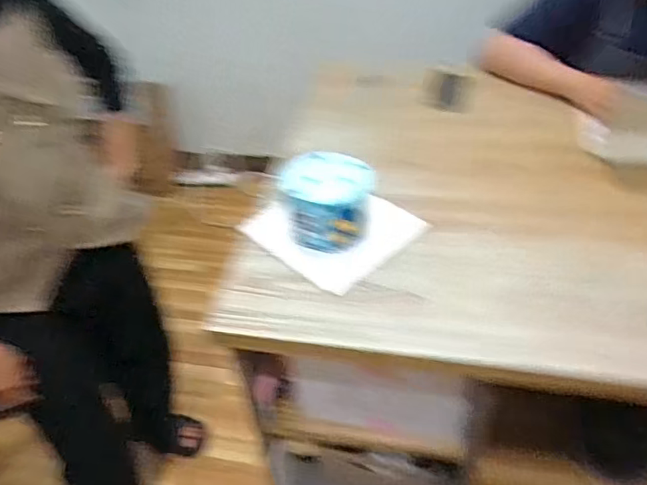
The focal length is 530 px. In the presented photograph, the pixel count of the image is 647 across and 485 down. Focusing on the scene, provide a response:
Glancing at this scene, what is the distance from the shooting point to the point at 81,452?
1173 mm

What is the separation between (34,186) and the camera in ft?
2.688

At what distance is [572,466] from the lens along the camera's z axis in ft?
5.144

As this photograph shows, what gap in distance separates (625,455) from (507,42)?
3.865 feet

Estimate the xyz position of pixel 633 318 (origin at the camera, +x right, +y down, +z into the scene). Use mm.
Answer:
(425, 104, 722)

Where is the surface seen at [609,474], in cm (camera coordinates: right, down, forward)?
(81.8, 66.4, 150.3)

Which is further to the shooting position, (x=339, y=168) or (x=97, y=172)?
(x=97, y=172)

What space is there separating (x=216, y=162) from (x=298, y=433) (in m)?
1.568

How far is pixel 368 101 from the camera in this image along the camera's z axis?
1.570 m

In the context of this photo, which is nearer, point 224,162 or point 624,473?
point 624,473

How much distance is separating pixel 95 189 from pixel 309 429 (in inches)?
23.49

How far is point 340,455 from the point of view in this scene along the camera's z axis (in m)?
1.146

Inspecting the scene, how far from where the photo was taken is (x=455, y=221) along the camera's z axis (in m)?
0.870

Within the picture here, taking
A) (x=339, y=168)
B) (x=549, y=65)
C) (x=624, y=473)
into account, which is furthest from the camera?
(x=624, y=473)

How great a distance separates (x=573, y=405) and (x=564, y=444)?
12.6 centimetres

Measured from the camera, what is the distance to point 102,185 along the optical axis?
982 mm

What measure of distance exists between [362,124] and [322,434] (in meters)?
0.914

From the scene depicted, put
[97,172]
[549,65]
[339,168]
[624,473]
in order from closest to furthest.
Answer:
[339,168]
[97,172]
[549,65]
[624,473]

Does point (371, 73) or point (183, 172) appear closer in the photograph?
point (371, 73)

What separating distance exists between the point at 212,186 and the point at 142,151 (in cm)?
33.0

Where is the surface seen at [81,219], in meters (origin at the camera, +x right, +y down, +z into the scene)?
(-0.429, -0.041, 0.933)

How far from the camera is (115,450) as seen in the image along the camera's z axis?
4.068ft

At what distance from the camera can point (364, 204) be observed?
2.794ft
